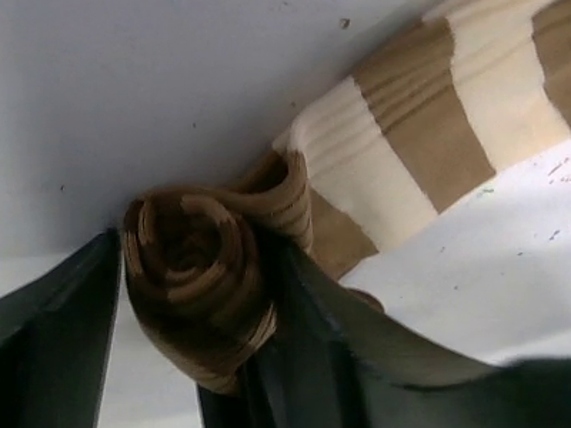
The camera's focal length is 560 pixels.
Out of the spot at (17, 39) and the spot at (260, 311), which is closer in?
the spot at (17, 39)

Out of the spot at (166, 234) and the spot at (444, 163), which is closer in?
the spot at (166, 234)

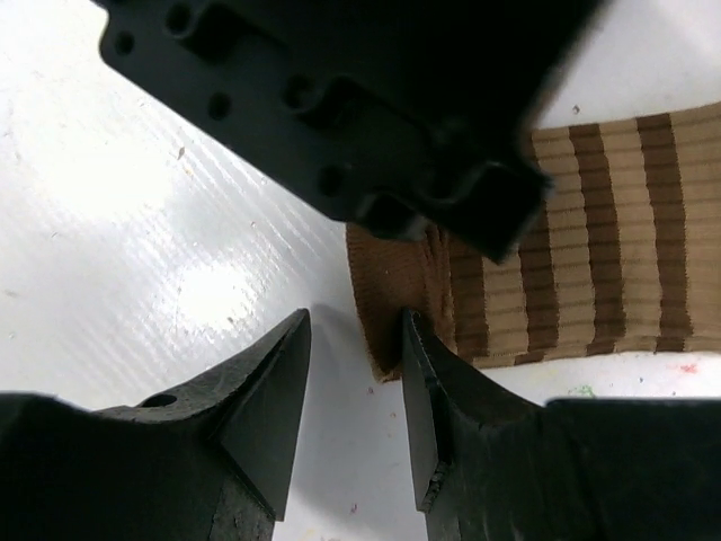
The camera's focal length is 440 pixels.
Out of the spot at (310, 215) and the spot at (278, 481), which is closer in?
the spot at (278, 481)

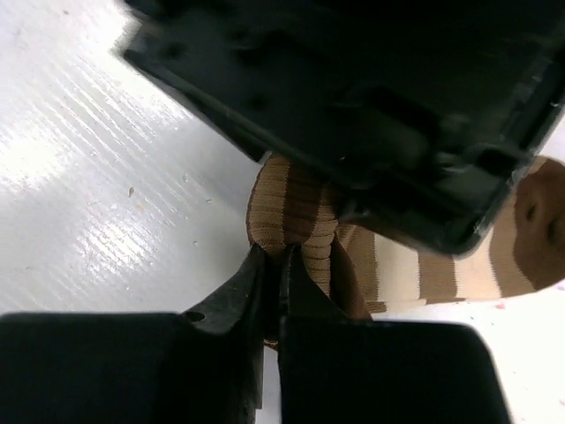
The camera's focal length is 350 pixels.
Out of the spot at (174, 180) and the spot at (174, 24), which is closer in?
the spot at (174, 24)

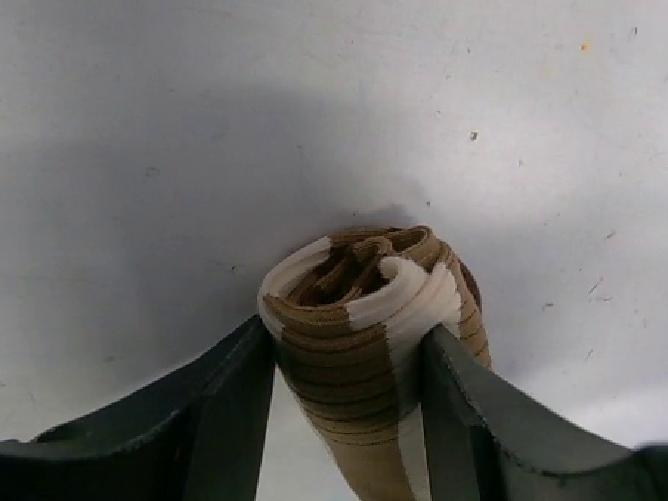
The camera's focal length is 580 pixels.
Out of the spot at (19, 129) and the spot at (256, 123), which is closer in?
the spot at (19, 129)

